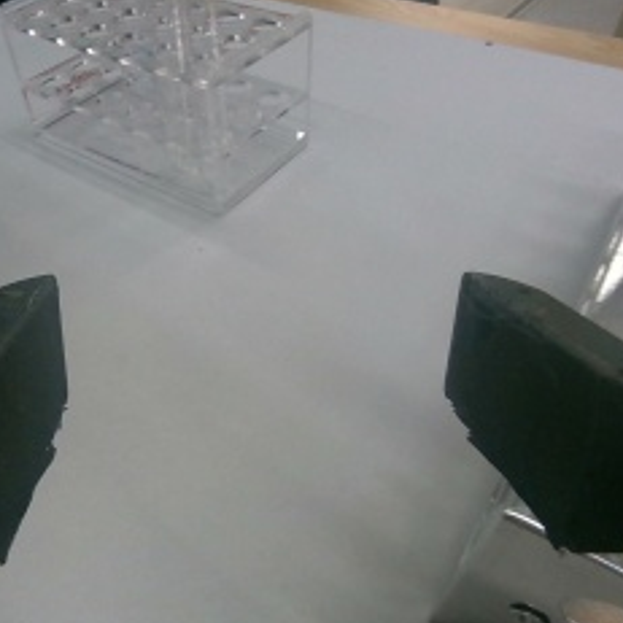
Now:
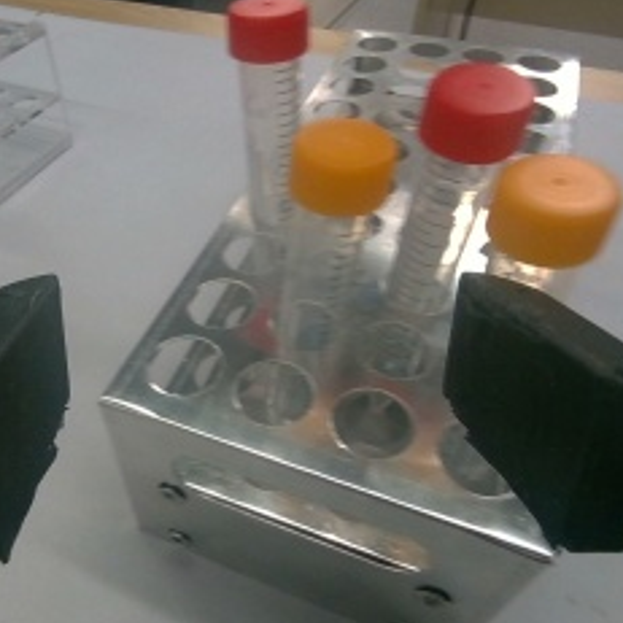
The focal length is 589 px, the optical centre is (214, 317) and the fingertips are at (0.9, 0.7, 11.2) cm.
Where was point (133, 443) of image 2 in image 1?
[519, 562]
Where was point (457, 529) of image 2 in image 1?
out of view
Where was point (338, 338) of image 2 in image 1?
out of view
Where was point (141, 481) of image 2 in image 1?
[490, 594]
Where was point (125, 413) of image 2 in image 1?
[529, 531]
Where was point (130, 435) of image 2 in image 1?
[521, 554]
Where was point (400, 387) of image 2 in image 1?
out of view
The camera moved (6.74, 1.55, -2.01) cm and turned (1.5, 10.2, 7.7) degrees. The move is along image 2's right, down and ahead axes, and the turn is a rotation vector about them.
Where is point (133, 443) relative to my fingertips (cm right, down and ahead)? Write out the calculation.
In image 1: (519, 562)
Lens distortion: small
Corrected for the turn = (519, 562) rotated by (-1.5, -10.2, -7.7) degrees = (427, 527)
Parallax in x = 427 - 133 = 294 px
Pixels from centre = 427 - 214 = 213 px
Depth = (focal length * move right - pixels from centre * move ahead) / parallax = (589 * 6.74 - 213 * (-2.01)) / 294 = (3969.86 - (-428.13)) / 294 = 4397.99 / 294 = 15.0 cm
Right of the camera = (x - centre x) * depth / focal length = (133 - 214) * 15.0 / 589 = -2.1 cm
Down from the camera = (y - centre y) * depth / focal length = (443 - 317) * 15.0 / 589 = 3.2 cm
Offset = (right, down, depth) - fingertips = (-2.1, 3.2, 15.0) - (0.9, 0.7, 11.2) = (-3.0, 2.5, 3.8) cm
Between the fingers? no
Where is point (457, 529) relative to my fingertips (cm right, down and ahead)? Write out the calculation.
In image 1: out of view, so can't triangulate
Estimated depth ~ 12.0 cm
Right of the camera = (x - centre x) * depth / focal length = (457 - 214) * 12.0 / 589 = 5.0 cm
Down from the camera = (y - centre y) * depth / focal length = (529 - 317) * 12.0 / 589 = 4.3 cm
Offset = (right, down, depth) - fingertips = (5.0, 4.3, 12.0) - (0.9, 0.7, 11.2) = (4.1, 3.6, 0.8) cm
Between the fingers? no
